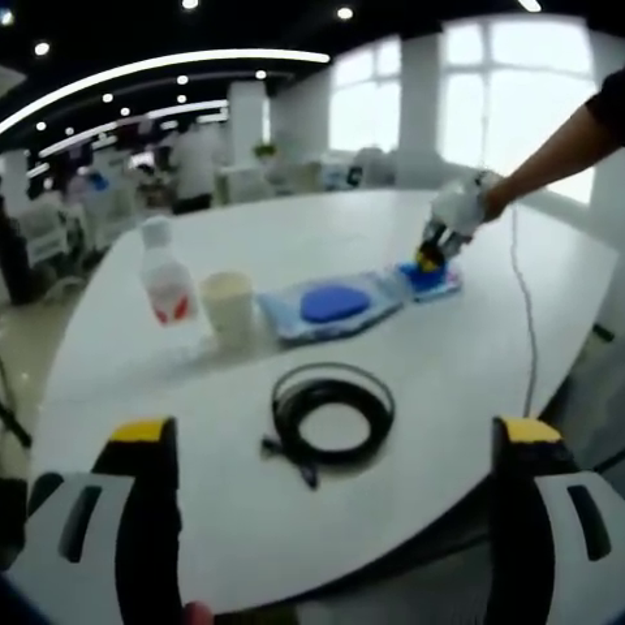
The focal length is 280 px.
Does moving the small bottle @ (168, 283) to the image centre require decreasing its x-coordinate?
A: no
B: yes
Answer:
A
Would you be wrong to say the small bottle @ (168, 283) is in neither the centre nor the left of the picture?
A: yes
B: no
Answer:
A
